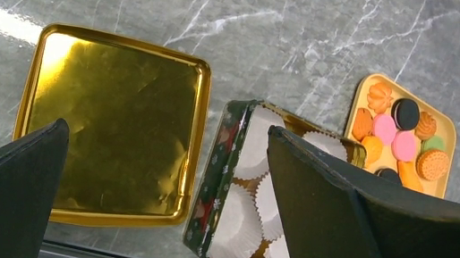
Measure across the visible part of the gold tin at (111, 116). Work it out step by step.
Physical size ≈ 18.3 cm
Opposite edges: (91, 225), (127, 37)
Size in pixels = √((127 - 91)² + (225 - 37)²) = 191 px
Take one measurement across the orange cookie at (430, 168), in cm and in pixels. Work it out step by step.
Physical size ≈ 4.7 cm
Opposite edges: (425, 179), (439, 150)
Size in pixels = √((439 - 425)² + (179 - 150)²) = 32 px
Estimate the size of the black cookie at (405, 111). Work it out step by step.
Physical size ≈ 4.5 cm
Opposite edges: (405, 98), (405, 129)
Size in pixels = 129 - 98 = 31 px
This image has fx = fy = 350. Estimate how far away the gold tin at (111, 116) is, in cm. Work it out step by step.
Distance from the camera = focal length × physical size / size in pixels = 350 × 18.3 / 191 = 33.5 cm
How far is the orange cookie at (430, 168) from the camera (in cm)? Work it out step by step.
Distance from the camera = focal length × physical size / size in pixels = 350 × 4.7 / 32 = 51.4 cm
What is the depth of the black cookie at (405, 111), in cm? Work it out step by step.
Distance from the camera = focal length × physical size / size in pixels = 350 × 4.5 / 31 = 50.8 cm
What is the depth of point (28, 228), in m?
0.113
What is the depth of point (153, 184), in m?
0.358
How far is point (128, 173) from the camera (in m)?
0.348
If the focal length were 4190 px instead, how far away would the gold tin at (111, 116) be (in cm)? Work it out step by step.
Distance from the camera = focal length × physical size / size in pixels = 4190 × 18.3 / 191 = 401.5 cm
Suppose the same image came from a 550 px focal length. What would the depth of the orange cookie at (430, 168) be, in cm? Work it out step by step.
Distance from the camera = focal length × physical size / size in pixels = 550 × 4.7 / 32 = 80.8 cm
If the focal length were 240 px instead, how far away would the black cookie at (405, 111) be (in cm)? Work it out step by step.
Distance from the camera = focal length × physical size / size in pixels = 240 × 4.5 / 31 = 34.8 cm
